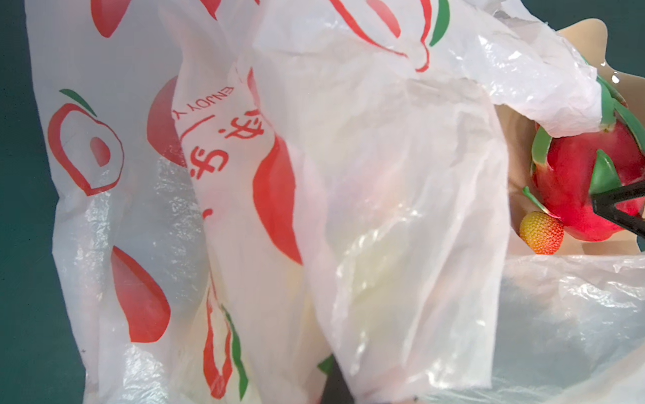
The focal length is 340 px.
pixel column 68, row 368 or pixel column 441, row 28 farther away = pixel column 68, row 368
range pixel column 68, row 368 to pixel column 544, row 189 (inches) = 15.7
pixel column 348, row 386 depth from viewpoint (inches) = 3.1
